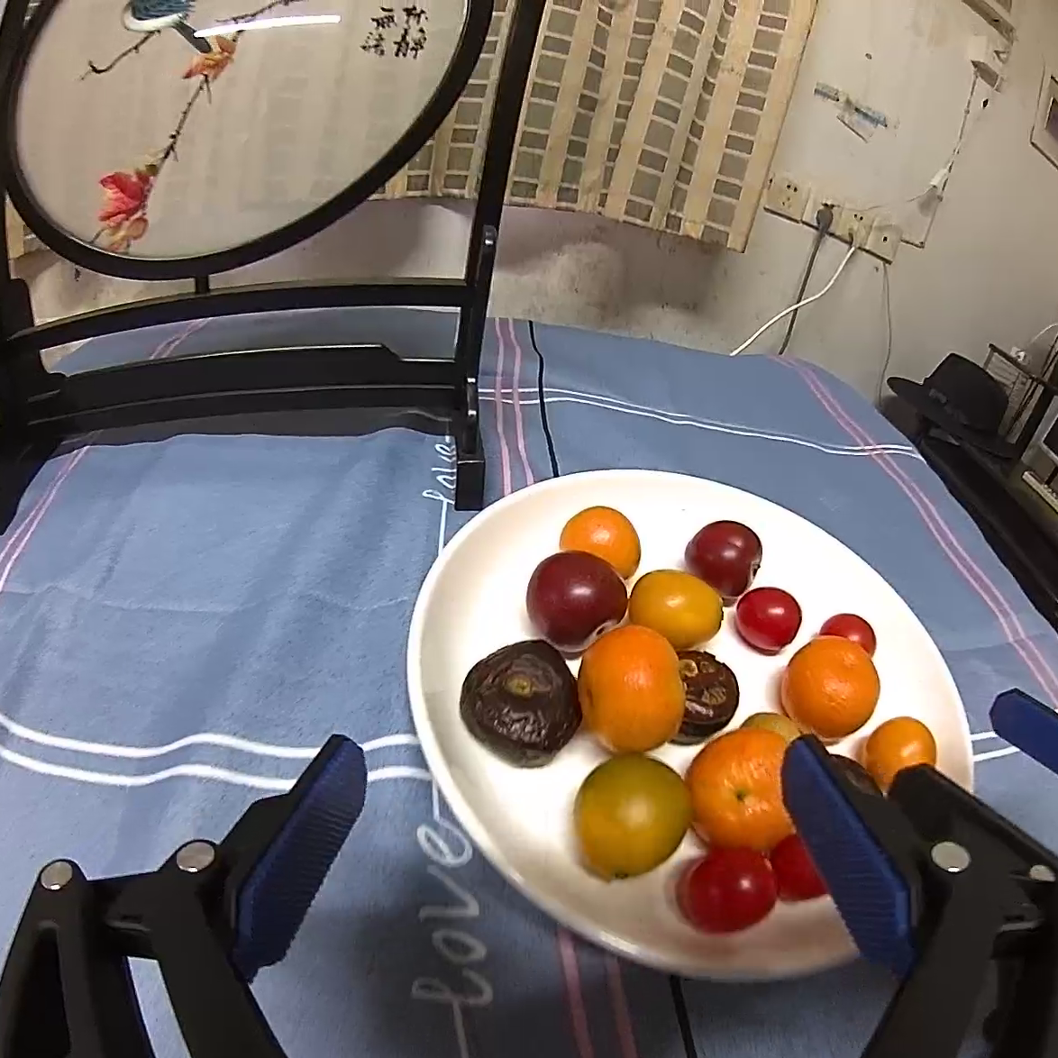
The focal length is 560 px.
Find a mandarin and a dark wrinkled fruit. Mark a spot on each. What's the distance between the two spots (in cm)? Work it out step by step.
Mandarin: at (632, 689), depth ≈ 17.1 cm
Dark wrinkled fruit: at (519, 692), depth ≈ 18.9 cm
Offset across the image ≈ 3.7 cm
Depth offset = 18.9 − 17.1 = 1.8 cm
Straight-line distance = √(offset across the image² + depth offset²) = √(3.7² + 1.8²) = 4.1 cm
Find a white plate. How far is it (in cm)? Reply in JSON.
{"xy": [757, 508], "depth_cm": 30.2}
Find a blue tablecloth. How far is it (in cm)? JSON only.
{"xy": [174, 586], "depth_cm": 22.0}
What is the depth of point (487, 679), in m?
0.191
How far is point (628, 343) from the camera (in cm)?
52.7
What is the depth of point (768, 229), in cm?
84.9
